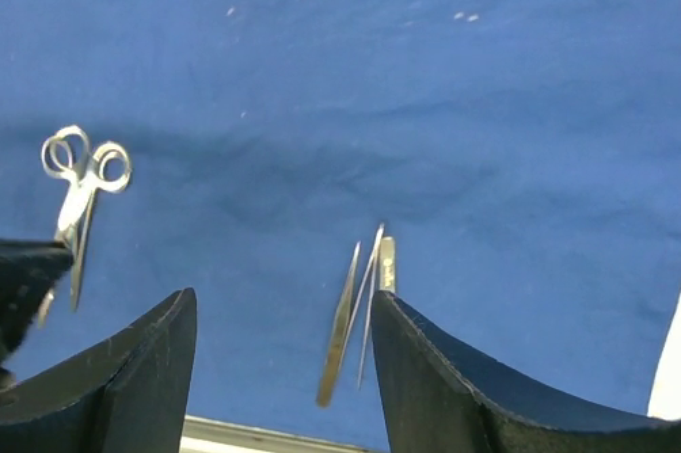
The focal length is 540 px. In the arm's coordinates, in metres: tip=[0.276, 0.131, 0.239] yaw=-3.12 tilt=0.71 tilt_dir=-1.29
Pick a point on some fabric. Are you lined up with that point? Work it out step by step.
Fabric: at (474, 75)
Where the gripper would land if lowered vertically: (358, 201)
Gap right in the image ≈ 0.069 m
Gap up in the image ≈ 0.080 m
Image right, in the arm's axes = (cos(yaw), sin(yaw)) = (cos(-3.12), sin(-3.12)) = (-1.000, -0.022)
Image up, in the arm's axes = (-sin(yaw), cos(yaw)) = (0.022, -1.000)
Move = gap right × image right + gap up × image up = 0.069 × (-1.000, -0.022) + 0.080 × (0.022, -1.000) = (-0.067, -0.082) m
Target = tip + move = (0.276, 0.131) + (-0.067, -0.082) = (0.209, 0.049) m
Length of the move = √((-0.067)² + (-0.082)²) = 0.106 m
Lined up (within 0.02 m)? 0.106 ≥ 0.02, so no
